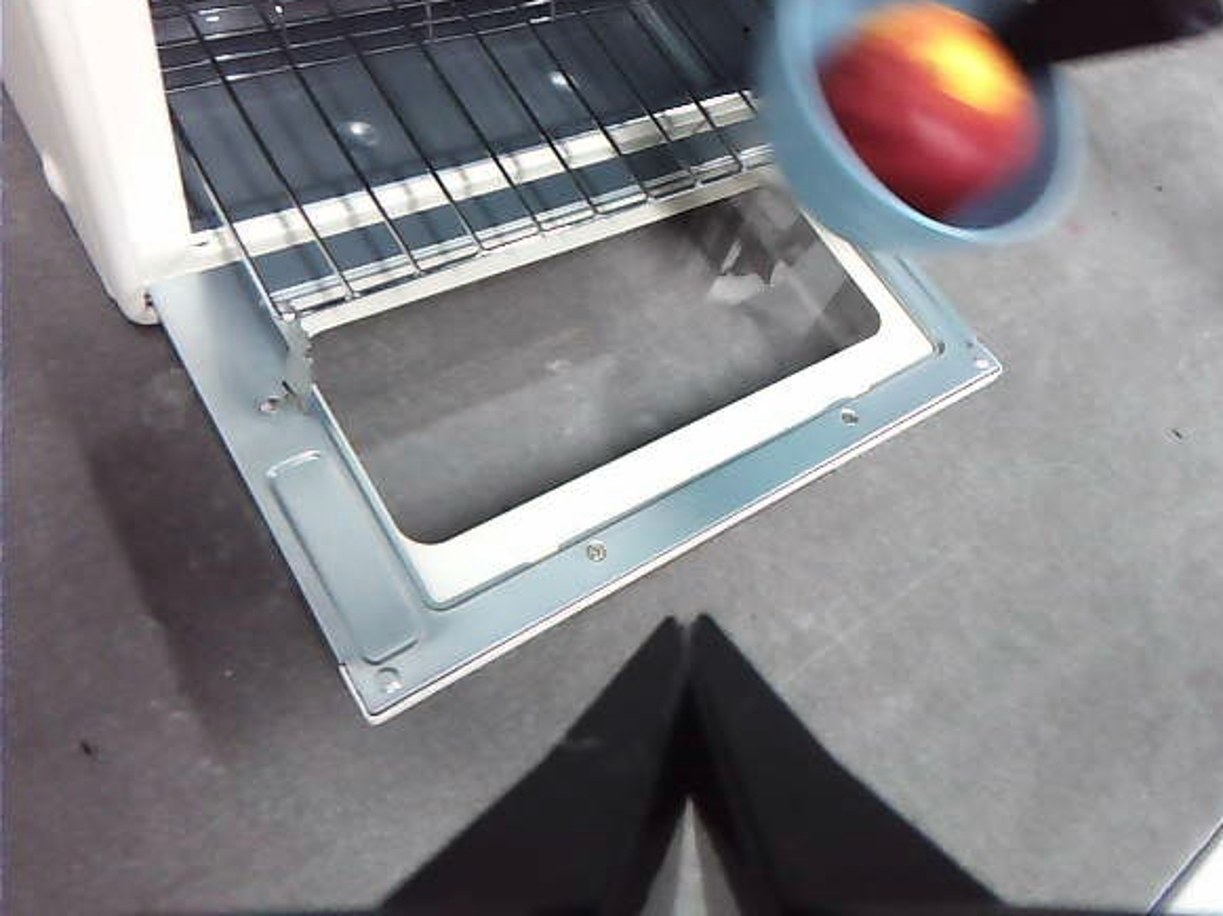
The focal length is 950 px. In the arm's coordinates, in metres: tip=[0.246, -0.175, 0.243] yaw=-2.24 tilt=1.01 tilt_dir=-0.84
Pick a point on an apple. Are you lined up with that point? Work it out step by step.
Apple: at (929, 95)
Spot straight below the gripper: (509, 914)
Gap right in the picture ~ 0.101 m
Gap up in the picture ~ 0.230 m
Picture right, in the arm's axes = (cos(yaw), sin(yaw)) = (cos(-2.24), sin(-2.24)) = (-0.620, -0.784)
Picture up, in the arm's axes = (-sin(yaw), cos(yaw)) = (0.784, -0.620)
Move = gap right * picture right + gap up * picture up = 0.101 * (-0.620, -0.784) + 0.230 * (0.784, -0.620) = (0.118, -0.222) m
New position = tip + move = (0.246, -0.175) + (0.118, -0.222) = (0.364, -0.397) m
Length of the move = sqrt(0.118**2 + (-0.222)**2) = 0.251 m
Lined up (within 0.02 m)? 0.251 >= 0.02, so no
